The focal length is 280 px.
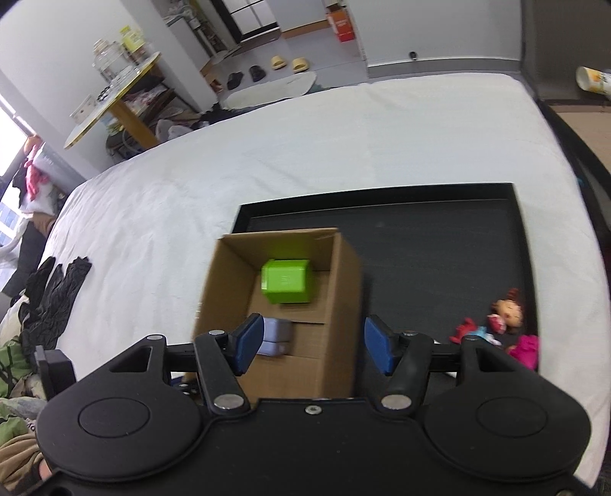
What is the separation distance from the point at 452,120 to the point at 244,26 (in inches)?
128.64

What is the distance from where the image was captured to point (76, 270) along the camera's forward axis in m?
0.645

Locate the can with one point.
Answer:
[594,79]

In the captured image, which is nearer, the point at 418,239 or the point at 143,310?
the point at 418,239

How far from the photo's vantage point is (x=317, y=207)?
423mm

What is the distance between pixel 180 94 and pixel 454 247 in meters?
1.913

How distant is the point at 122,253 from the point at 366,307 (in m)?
0.621

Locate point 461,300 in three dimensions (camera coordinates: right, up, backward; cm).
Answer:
(17.5, -5.4, -30.1)

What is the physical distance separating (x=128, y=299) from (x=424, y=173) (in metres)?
0.623

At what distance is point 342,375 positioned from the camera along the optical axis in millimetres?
264

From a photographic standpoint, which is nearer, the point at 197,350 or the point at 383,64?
the point at 197,350

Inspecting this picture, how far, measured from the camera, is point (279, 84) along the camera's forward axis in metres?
1.607

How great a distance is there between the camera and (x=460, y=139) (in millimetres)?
407

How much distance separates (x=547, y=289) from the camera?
0.258 meters

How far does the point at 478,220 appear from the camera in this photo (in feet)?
1.083

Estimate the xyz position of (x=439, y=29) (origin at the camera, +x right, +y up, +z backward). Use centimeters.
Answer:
(66.6, 118.5, -103.1)

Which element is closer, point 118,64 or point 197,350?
point 197,350

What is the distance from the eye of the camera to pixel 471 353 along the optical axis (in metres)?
0.076
